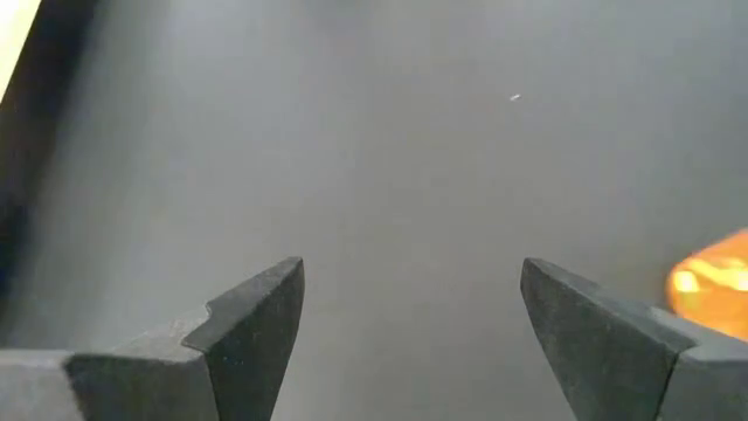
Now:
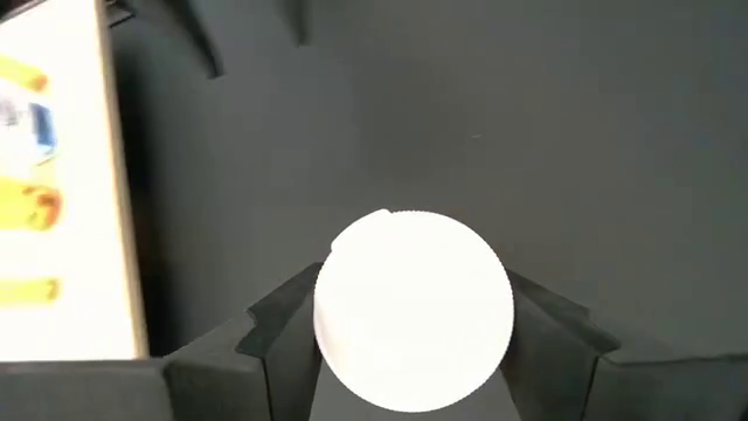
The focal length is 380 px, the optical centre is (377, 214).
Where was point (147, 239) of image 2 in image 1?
[32, 154]
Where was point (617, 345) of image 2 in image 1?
on the gripper
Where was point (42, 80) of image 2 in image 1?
out of view
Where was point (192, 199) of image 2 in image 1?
[114, 116]
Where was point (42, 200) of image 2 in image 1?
out of view
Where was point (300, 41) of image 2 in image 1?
moved
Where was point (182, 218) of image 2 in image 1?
[92, 136]
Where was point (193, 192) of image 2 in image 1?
[119, 108]
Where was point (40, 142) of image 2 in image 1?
out of view
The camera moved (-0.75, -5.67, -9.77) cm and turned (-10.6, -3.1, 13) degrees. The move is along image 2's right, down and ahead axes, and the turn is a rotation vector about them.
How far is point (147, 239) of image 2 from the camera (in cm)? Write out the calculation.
Same point in image 1: (32, 154)
Lens distortion: small
Without the rotation = (32, 154) rotated by (10.6, 3.1, -13) degrees = (47, 161)
Shift in x = 47 − 147 = -100 px
Pixels from centre = 47 − 377 = -330 px
Depth = (focal length × move right − pixels from centre × move ahead) / shift = (380 × (-0.75) − (-330) × (-9.77)) / (-100) = (-285 − 3224.1) / (-100) = -3509.1 / (-100) = 35.1 cm
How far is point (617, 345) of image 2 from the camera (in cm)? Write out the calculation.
Same point in image 1: it moves with the camera, so can't triangulate
Depth by eye ≈ 6.0 cm
